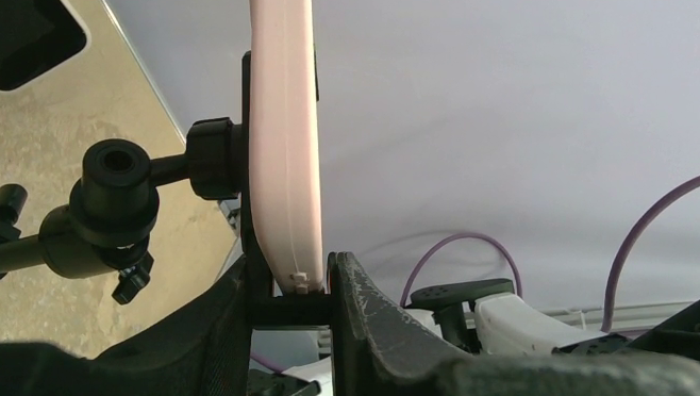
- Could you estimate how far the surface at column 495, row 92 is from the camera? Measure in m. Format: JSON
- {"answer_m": 0.519}
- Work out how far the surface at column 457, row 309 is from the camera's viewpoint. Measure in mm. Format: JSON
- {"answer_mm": 574}
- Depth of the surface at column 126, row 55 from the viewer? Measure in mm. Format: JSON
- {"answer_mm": 486}
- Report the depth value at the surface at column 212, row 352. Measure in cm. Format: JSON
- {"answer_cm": 7.6}
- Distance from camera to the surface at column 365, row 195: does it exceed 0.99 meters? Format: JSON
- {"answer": false}
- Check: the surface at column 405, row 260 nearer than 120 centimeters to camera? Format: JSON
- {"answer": true}
